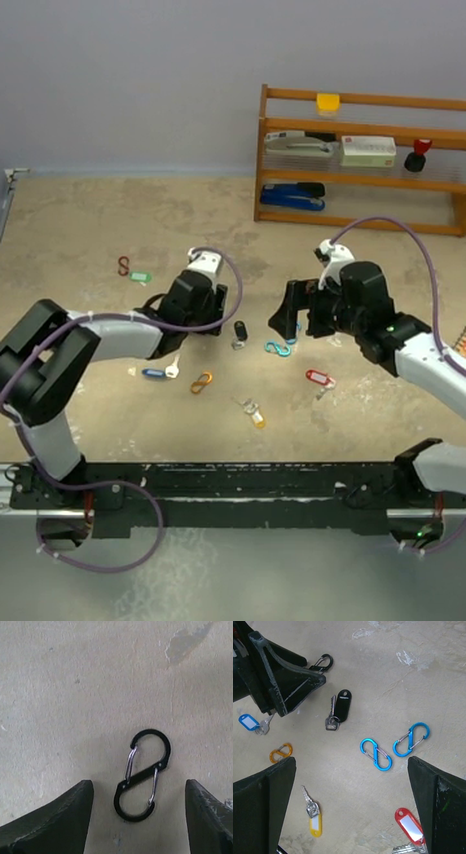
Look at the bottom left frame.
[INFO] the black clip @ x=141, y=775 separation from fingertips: 0.009 m
